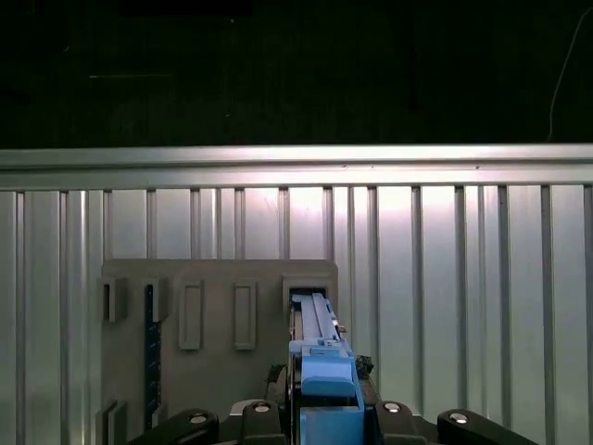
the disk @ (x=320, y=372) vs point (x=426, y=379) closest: The disk @ (x=320, y=372).
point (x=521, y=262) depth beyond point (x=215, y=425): 223 millimeters.
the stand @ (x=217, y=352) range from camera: 317 millimeters.
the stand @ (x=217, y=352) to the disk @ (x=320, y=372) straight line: 210 millimeters.
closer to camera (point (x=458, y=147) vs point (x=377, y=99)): Point (x=458, y=147).
